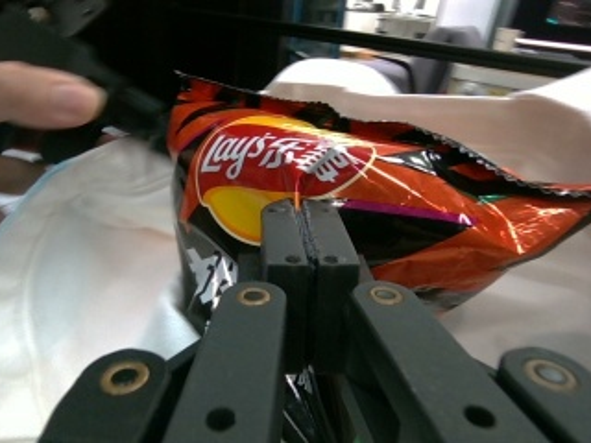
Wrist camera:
> How far is it from pixel 248,323 over to pixel 242,34? I need it in cm.
147.2 cm
> From where this photo was taken, how far away is pixel 242,34? I need it in cm.
136.8 cm
> Camera distance of pixel 248,323? I need it in cm.
6.5 cm
> I need to know: is pixel 458,246 nearer the camera than pixel 13,176 is? (yes/no)
yes
